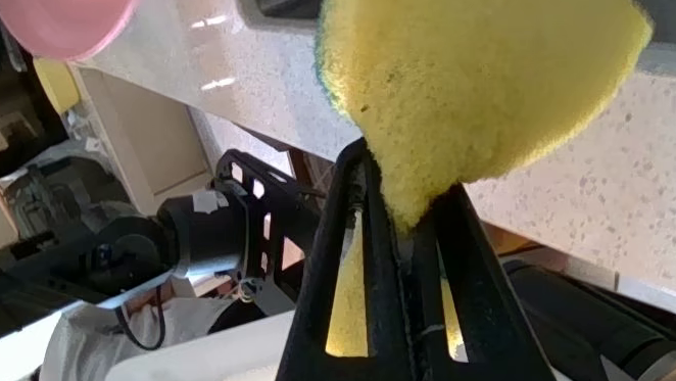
Q1. From this vantage point, how far off is the spot at pixel (x=124, y=127)? A rough figure will do.
A1. 138 centimetres

Q2. Taking depth into account, what's the distance between the spot at pixel (x=232, y=100) and the spot at pixel (x=124, y=127)? A rough figure will do.
A2. 84 centimetres

Q3. Find the distance between the spot at pixel (x=232, y=100) and the camera. A rough figure will do.
A3. 62 centimetres

Q4. Depth comparison between the spot at pixel (x=156, y=237) and the spot at pixel (x=620, y=238): which is farther?
A4. the spot at pixel (x=156, y=237)

Q5. what is distance of the spot at pixel (x=634, y=212) to the camera
A rough figure will do.
A5. 27 centimetres

